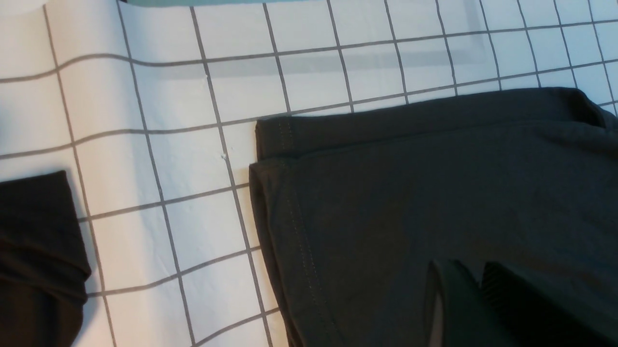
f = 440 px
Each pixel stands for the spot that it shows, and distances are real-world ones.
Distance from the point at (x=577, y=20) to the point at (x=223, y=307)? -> roughly 40.9 cm
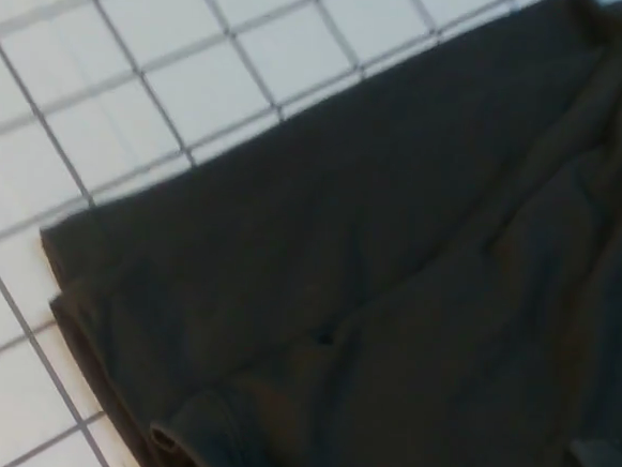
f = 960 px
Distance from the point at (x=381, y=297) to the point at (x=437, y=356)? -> roughly 3.3 cm
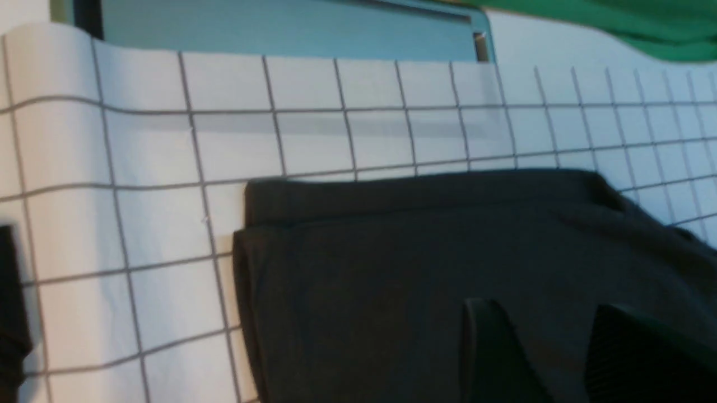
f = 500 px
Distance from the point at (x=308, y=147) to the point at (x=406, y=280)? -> roughly 10.1 cm
